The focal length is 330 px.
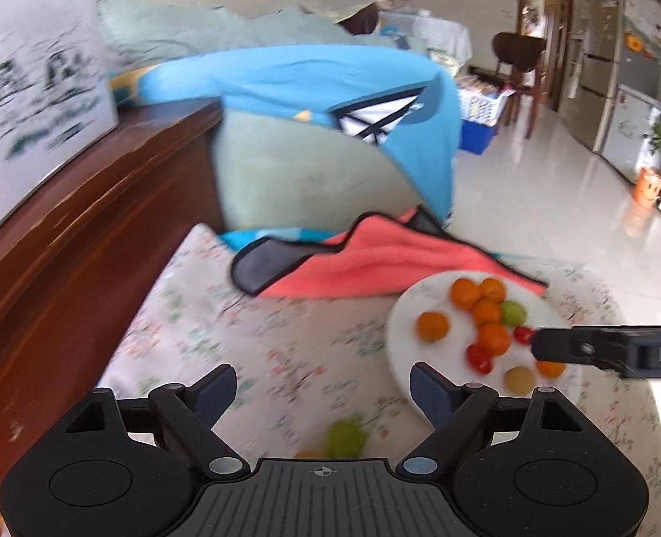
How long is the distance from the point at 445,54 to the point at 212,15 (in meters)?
1.222

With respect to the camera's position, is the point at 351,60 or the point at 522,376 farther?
the point at 351,60

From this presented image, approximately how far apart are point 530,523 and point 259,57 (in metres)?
0.433

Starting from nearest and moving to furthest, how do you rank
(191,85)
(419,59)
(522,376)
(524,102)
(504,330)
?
(522,376) → (504,330) → (419,59) → (191,85) → (524,102)

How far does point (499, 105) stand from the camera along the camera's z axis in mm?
1379

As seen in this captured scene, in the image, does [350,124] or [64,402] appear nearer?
[64,402]

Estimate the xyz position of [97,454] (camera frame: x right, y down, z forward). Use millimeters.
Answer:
(-51, 40, 50)

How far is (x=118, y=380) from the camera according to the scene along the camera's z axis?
8.78 inches

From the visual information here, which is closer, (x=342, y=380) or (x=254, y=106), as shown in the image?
(x=342, y=380)

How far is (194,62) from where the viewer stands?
1.136ft

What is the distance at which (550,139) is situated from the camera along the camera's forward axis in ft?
7.311

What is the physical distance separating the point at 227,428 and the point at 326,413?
0.264ft

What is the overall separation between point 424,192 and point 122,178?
1.080 feet

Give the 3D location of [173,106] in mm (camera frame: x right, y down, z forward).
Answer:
(-188, -200, 338)

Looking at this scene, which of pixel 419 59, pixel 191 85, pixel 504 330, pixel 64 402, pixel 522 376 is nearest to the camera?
pixel 64 402

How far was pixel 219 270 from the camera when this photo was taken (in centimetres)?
36.5

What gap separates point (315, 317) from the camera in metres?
0.324

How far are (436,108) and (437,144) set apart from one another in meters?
0.044

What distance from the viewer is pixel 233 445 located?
21.9cm

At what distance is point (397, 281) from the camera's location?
1.144 feet

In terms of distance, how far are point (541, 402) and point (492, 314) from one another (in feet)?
0.770

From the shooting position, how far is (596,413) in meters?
0.224

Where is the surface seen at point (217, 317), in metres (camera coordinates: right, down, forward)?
(-0.115, 0.050, 0.324)
